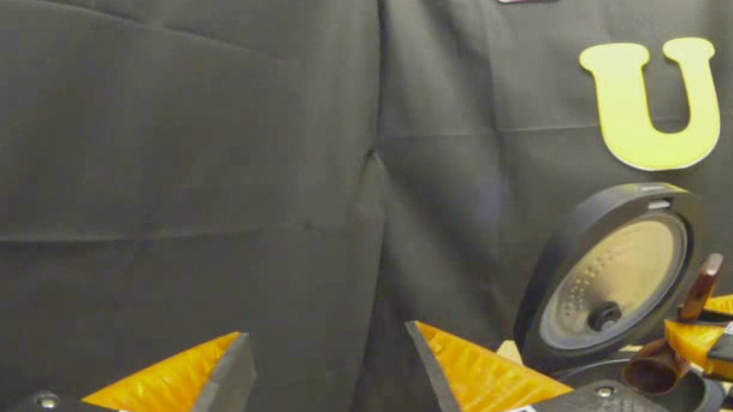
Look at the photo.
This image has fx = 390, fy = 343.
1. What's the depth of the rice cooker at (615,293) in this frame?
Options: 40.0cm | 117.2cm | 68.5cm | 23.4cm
40.0cm
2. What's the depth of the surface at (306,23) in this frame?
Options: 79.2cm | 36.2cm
79.2cm
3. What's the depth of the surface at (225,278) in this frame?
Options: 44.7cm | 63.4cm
63.4cm
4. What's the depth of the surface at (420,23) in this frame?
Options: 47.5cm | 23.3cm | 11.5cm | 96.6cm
96.6cm
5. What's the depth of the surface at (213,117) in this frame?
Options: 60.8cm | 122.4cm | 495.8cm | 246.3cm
60.8cm
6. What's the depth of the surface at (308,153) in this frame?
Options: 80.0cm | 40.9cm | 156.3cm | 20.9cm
80.0cm
